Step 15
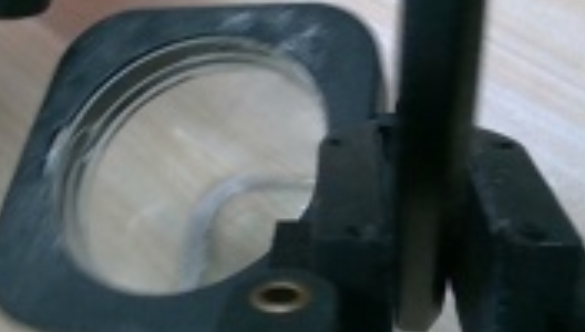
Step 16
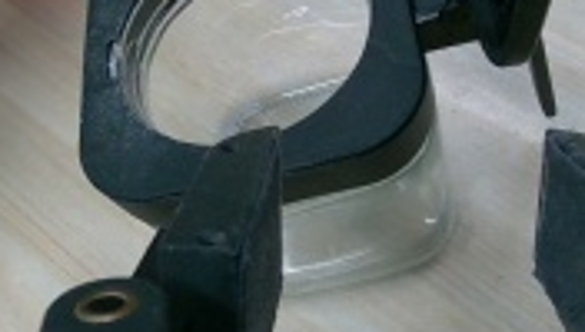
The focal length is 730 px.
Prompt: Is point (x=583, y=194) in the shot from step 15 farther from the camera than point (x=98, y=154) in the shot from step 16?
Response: Yes

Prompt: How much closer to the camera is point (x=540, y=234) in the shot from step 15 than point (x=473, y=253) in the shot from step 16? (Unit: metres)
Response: 0.131 m

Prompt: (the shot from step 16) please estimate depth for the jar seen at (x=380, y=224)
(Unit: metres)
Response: Around 0.215 m

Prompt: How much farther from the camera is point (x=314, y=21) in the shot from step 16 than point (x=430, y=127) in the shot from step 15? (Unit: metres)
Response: 0.186 m

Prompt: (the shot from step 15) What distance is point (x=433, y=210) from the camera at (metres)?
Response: Around 0.075 m

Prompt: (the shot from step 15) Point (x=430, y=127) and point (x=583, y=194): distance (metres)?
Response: Around 0.152 m

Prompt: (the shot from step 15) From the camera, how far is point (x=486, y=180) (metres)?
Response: Around 0.085 m

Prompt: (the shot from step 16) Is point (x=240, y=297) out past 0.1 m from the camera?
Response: No

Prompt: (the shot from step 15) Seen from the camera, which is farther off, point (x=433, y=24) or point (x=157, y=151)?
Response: Point (x=157, y=151)

